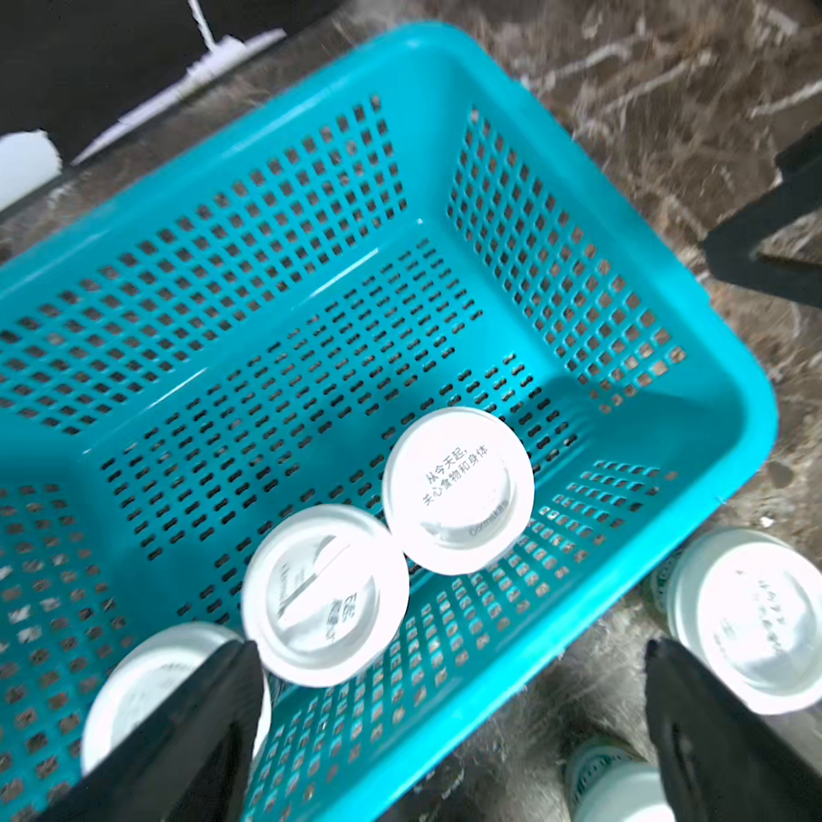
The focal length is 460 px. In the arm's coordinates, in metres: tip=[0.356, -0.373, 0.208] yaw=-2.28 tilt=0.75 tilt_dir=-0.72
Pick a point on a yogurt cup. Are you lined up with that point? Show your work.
Yogurt cup: pixel (460, 483)
Going straight down, the gripper lands at: (449, 591)
Offset right in the picture ≈ 0.006 m
Offset up in the picture ≈ 0.047 m
Picture right, in the arm's axes = (cos(yaw), sin(yaw)) = (cos(-2.28), sin(-2.28)) = (-0.651, -0.759)
Picture up, in the arm's axes = (-sin(yaw), cos(yaw)) = (0.759, -0.651)
Move = offset right × picture right + offset up × picture up = 0.006 × (-0.651, -0.759) + 0.047 × (0.759, -0.651) = (0.032, -0.035) m
Target = tip + move = (0.356, -0.373) + (0.032, -0.035) = (0.388, -0.408) m
Distance to move = √(0.032² + (-0.035)²) = 0.047 m
Lined up (within 0.02 m)? 0.047 ≥ 0.02, so no
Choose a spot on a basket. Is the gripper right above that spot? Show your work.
Basket: pixel (388, 255)
Going straight down, the gripper lands at: (449, 591)
Offset right in the picture ≈ -0.042 m
Offset up in the picture ≈ 0.205 m
Picture right, in the arm's axes = (cos(yaw), sin(yaw)) = (cos(-2.28), sin(-2.28)) = (-0.651, -0.759)
Picture up, in the arm's axes = (-sin(yaw), cos(yaw)) = (0.759, -0.651)
Move = offset right × picture right + offset up × picture up = -0.042 × (-0.651, -0.759) + 0.205 × (0.759, -0.651) = (0.183, -0.102) m
Target = tip + move = (0.356, -0.373) + (0.183, -0.102) = (0.539, -0.475) m
Distance to move = √(0.183² + (-0.102)²) = 0.210 m
Lined up (within 0.02 m)? 0.210 ≥ 0.02, so no
